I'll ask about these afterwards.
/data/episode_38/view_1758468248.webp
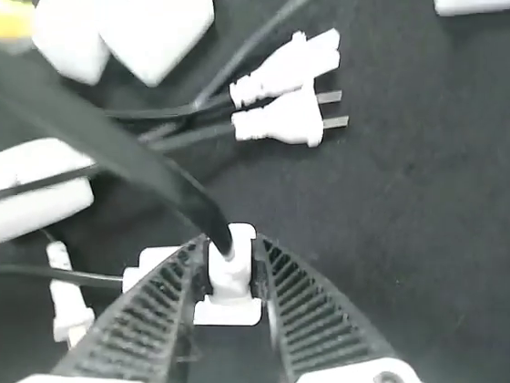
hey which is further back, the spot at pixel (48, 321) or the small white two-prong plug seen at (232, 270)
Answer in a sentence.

Ranking the spot at pixel (48, 321) and the small white two-prong plug seen at (232, 270) by depth, the farther comes out as the spot at pixel (48, 321).

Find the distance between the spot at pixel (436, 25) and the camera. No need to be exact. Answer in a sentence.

The range from the camera to the spot at pixel (436, 25) is 197 mm.

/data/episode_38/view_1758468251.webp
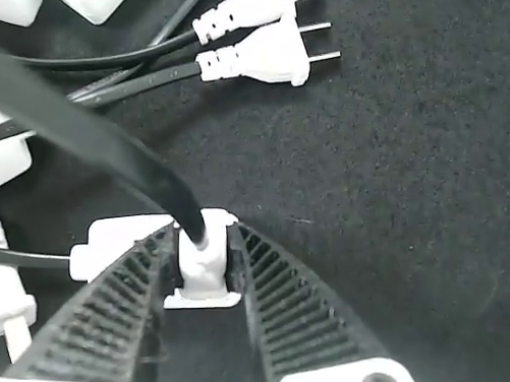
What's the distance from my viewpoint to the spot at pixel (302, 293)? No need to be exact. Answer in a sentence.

The spot at pixel (302, 293) sits 101 mm from the camera.

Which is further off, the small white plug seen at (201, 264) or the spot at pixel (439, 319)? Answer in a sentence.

Of the small white plug seen at (201, 264) and the spot at pixel (439, 319), the one sitting further away is the spot at pixel (439, 319).

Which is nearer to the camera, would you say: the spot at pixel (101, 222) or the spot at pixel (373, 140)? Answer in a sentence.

Between the spot at pixel (373, 140) and the spot at pixel (101, 222), the nearer to the camera turns out to be the spot at pixel (101, 222).

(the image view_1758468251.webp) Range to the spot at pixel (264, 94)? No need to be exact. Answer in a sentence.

The spot at pixel (264, 94) has a depth from the camera of 170 mm.

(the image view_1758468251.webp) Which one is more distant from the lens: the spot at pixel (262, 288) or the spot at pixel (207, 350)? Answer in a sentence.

Measured from the camera, the farther of the spot at pixel (262, 288) and the spot at pixel (207, 350) is the spot at pixel (207, 350).

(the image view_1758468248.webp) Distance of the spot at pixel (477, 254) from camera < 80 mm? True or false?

False.

